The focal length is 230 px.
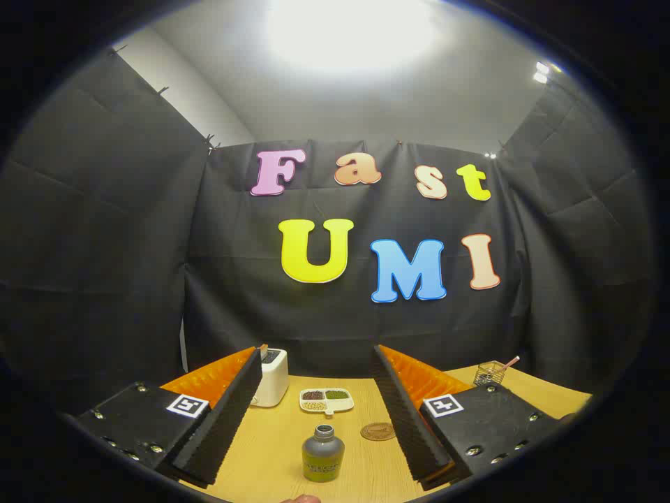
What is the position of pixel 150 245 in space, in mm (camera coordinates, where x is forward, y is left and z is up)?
(669, 704, 36)

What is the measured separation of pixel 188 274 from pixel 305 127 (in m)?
1.952

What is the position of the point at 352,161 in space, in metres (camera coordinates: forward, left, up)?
(1.135, -0.097, 0.549)

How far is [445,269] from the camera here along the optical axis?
951 mm

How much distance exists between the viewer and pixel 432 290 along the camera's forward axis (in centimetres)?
91.4

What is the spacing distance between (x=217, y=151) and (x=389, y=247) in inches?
44.34

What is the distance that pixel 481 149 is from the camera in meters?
1.849

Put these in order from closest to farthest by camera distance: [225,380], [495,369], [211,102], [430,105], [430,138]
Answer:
[225,380] < [495,369] < [211,102] < [430,105] < [430,138]

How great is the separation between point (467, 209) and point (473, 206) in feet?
0.215

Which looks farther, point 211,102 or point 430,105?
point 430,105

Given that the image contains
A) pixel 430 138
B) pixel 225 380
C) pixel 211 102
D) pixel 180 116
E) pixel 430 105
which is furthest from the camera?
pixel 430 138

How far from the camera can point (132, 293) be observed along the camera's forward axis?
0.548 m

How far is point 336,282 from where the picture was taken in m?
0.899

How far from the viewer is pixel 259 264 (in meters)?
0.894

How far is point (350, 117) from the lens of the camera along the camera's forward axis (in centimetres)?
182.5

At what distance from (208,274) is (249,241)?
0.245 m

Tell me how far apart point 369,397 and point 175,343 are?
2.545 feet

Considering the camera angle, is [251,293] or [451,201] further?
[451,201]

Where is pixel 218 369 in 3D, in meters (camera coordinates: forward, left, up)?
(0.102, 0.066, -0.077)

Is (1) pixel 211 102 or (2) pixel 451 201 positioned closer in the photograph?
(2) pixel 451 201

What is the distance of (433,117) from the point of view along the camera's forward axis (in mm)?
1665

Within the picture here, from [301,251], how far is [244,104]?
1.950 meters

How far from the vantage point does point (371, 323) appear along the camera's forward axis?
0.852 m
